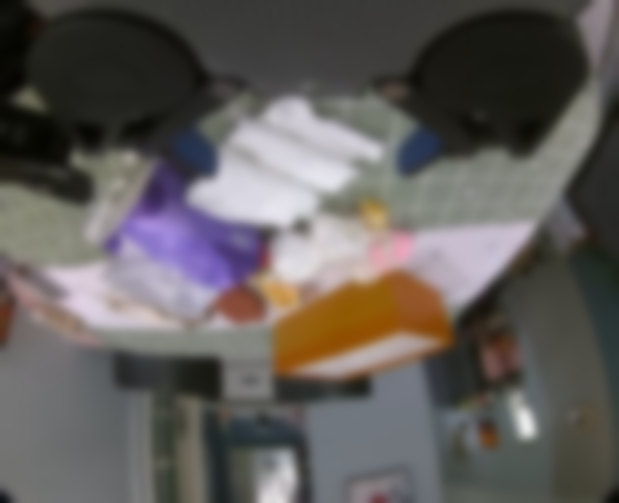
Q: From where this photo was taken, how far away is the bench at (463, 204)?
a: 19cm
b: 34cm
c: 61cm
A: b
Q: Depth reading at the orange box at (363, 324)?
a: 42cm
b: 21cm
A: a
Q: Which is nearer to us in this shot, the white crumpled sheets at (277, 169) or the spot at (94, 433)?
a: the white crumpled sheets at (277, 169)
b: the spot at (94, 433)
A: a
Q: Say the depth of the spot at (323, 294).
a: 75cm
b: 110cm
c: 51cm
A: c
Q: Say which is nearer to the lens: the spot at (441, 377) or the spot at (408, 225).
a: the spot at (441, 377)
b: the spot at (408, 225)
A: b
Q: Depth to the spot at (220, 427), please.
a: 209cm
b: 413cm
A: a
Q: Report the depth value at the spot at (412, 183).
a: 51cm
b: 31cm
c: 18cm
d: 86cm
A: b
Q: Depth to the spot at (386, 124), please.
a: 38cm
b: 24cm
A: b
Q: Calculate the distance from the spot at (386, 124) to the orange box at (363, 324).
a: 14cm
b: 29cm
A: b
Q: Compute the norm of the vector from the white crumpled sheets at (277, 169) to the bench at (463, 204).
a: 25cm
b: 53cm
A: a
